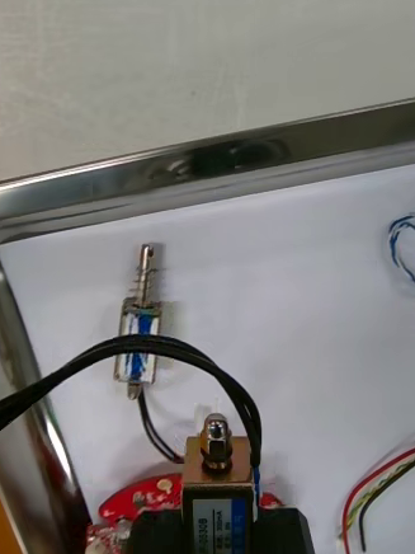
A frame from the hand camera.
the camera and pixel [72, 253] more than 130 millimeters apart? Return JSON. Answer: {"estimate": true}
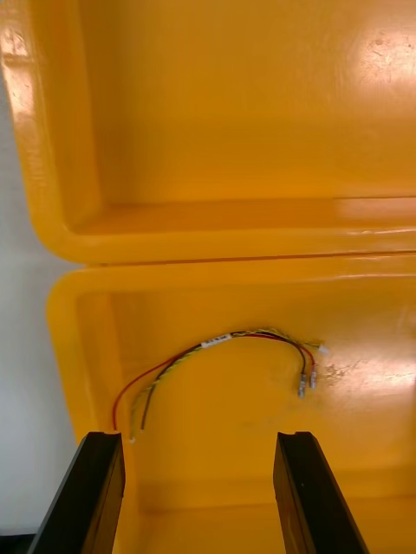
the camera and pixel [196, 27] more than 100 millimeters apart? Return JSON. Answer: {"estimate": true}
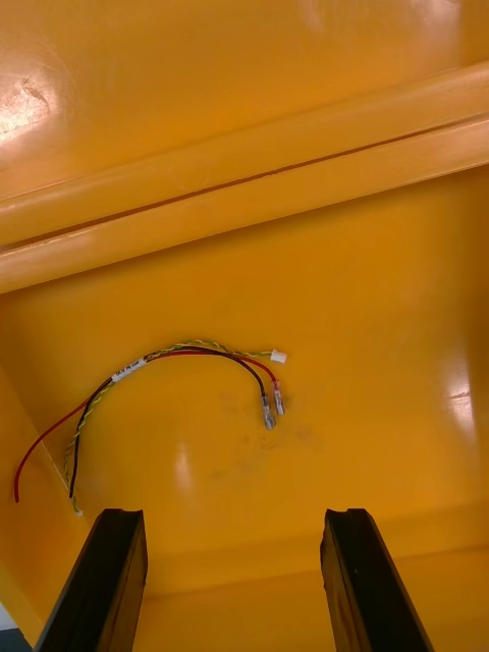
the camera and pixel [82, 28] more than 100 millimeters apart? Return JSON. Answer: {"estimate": true}
